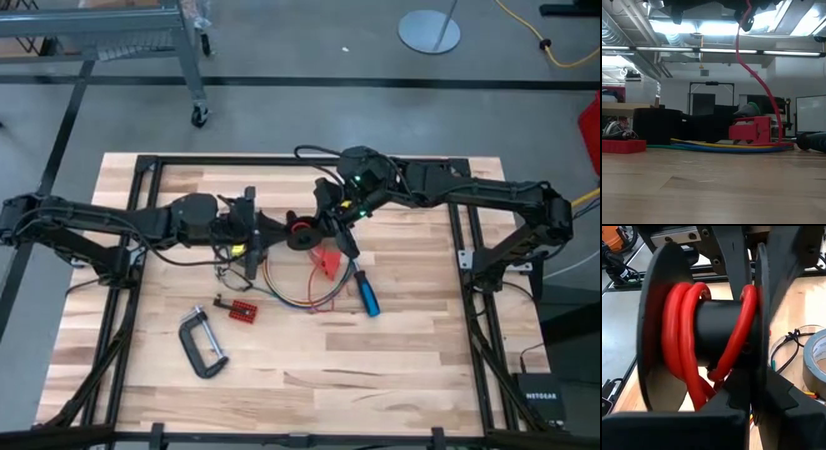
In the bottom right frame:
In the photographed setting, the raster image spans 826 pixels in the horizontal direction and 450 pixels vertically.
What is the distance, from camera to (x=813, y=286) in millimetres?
494

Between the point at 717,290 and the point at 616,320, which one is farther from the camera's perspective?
the point at 616,320

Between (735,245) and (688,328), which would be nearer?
(688,328)

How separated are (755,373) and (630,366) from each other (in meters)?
0.510

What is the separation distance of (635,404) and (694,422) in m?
0.476

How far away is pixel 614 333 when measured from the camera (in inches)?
77.35

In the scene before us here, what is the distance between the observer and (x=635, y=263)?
9.099 ft

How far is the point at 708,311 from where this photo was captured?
3.56 inches

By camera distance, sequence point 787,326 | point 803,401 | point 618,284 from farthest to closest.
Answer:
1. point 618,284
2. point 787,326
3. point 803,401

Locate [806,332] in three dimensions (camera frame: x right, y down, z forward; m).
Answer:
(0.198, -0.013, 0.423)

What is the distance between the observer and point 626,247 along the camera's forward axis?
295.6 centimetres

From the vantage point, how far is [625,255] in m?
2.993

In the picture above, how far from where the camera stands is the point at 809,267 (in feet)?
0.465

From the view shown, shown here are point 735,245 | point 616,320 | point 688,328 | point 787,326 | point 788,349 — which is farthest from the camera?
point 616,320

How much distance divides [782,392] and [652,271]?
0.065m

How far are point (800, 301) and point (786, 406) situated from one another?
1.559 ft

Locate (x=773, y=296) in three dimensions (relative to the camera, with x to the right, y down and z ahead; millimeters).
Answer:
(30, -21, 99)

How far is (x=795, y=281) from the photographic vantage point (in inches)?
20.62

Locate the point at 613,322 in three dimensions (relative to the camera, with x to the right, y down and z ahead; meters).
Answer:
(-0.991, -0.153, 2.084)

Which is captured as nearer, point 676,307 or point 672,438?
point 672,438

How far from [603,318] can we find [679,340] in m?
2.386

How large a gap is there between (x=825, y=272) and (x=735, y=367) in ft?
1.713

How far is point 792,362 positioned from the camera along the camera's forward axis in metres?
0.394
